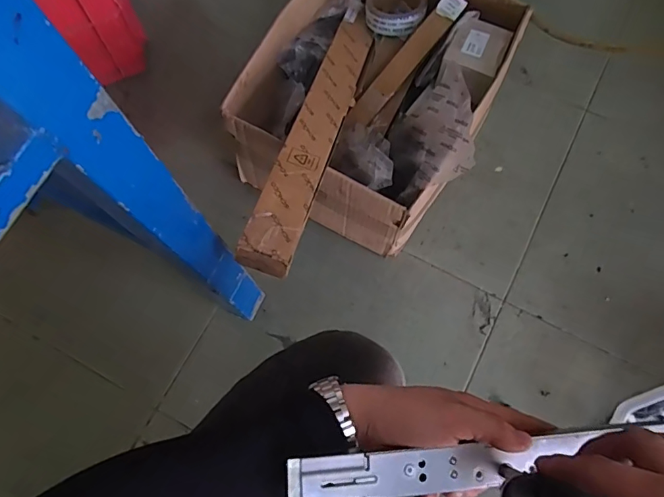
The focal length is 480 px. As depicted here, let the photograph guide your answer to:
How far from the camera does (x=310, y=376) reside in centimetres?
39.7

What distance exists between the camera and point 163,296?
96.0 centimetres

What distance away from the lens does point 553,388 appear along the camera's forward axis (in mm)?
743

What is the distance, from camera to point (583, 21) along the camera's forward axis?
37.50 inches

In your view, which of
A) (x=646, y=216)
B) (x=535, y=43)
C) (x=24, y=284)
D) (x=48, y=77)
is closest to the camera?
(x=48, y=77)

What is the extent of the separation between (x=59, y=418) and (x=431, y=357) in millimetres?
687

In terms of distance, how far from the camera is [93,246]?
2.670 ft

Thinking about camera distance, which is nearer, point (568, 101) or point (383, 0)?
point (383, 0)

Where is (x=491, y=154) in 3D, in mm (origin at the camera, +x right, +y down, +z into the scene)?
(287, -170, 870)

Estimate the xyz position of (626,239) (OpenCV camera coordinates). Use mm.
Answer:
(501, -16, 822)

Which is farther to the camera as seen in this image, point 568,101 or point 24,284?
point 568,101

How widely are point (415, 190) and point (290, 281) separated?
0.275m

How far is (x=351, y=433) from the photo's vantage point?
13.97 inches

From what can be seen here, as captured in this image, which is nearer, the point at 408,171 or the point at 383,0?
the point at 408,171

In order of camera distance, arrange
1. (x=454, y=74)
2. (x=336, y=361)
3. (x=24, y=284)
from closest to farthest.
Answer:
(x=336, y=361), (x=454, y=74), (x=24, y=284)

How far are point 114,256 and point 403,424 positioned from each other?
67.8 cm

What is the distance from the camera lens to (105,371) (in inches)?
36.34

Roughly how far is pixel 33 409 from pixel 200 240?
60.5cm

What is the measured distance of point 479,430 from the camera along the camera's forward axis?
1.123ft

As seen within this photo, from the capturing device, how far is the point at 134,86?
923mm

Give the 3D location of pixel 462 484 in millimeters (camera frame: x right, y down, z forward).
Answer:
(93, 170, 348)

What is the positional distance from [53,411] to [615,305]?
0.994 m

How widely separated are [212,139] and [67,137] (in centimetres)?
58.9
